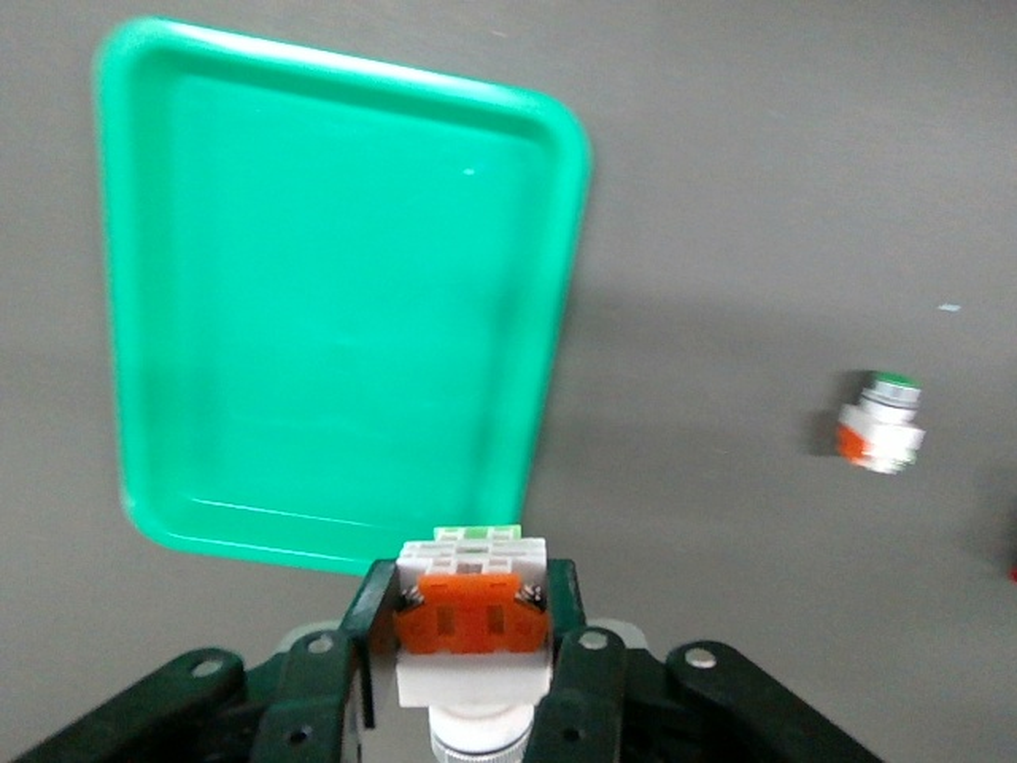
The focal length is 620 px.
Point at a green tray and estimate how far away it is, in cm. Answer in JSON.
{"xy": [334, 301], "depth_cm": 39.2}
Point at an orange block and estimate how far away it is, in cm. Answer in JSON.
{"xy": [474, 622], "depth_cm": 14.1}
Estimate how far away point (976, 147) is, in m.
0.37
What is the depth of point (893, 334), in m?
0.41
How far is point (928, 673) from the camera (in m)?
0.53
